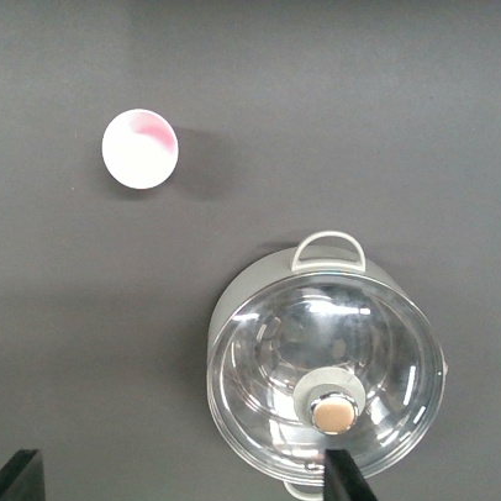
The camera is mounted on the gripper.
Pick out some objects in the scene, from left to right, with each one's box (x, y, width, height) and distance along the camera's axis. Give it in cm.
- white round cup: [102, 109, 77, 80], 53.9 cm
- glass pot lid: [207, 247, 237, 239], 59.1 cm

